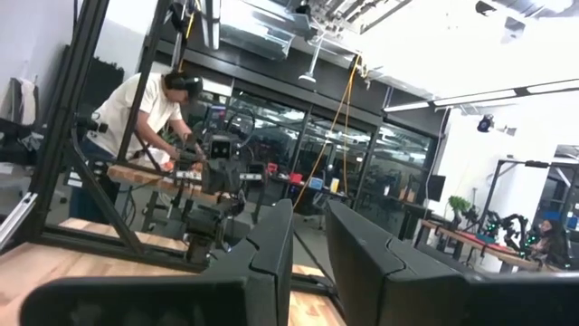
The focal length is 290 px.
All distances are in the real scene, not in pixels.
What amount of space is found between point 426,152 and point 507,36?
239.3 centimetres

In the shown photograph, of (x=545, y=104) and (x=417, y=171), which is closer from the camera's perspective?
(x=545, y=104)

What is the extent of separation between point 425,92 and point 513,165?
1.558 m

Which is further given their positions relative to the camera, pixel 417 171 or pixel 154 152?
pixel 417 171

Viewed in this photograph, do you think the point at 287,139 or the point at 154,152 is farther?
the point at 287,139

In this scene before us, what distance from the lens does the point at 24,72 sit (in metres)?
3.001

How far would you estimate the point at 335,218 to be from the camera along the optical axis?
92 millimetres

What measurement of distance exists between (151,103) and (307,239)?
287.2 cm

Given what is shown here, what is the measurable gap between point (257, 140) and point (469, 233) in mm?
3081

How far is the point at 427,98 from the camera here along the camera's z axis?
4558mm

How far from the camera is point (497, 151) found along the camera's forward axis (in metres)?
4.111

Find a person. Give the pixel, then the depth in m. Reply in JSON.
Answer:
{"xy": [145, 114], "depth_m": 1.863}

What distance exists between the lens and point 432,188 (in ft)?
12.603

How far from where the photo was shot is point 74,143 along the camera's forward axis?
65.3cm

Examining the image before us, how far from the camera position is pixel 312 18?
351.9cm

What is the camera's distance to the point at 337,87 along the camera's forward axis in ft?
15.876

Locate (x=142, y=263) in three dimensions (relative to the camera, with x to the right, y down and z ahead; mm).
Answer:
(-342, 238, 686)

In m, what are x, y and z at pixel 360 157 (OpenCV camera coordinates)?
(1.192, -0.069, 4.882)
